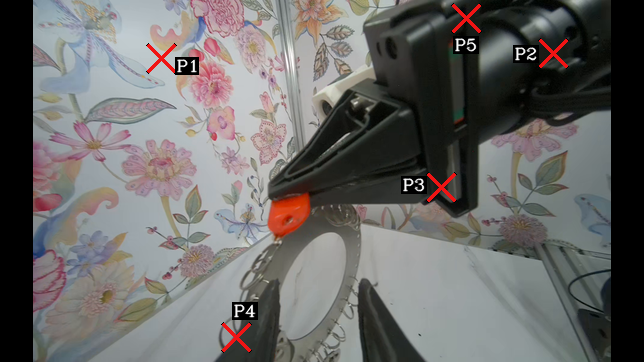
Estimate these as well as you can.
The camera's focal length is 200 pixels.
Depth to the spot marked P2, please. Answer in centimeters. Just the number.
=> 8.5
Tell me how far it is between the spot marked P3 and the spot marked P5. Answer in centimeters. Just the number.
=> 6.2
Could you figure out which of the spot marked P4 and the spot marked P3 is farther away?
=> spot marked P3
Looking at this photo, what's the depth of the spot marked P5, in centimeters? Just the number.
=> 6.5
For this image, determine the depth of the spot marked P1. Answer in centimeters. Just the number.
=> 49.3
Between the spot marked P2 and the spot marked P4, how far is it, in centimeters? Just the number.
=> 15.7
